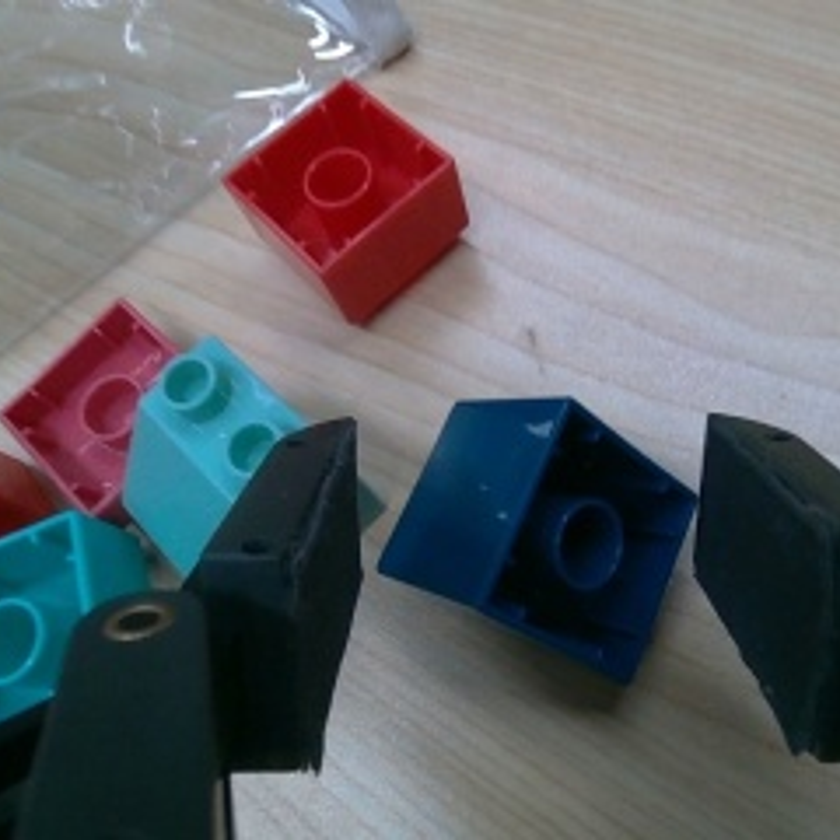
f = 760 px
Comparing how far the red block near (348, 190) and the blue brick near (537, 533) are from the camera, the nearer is the blue brick.
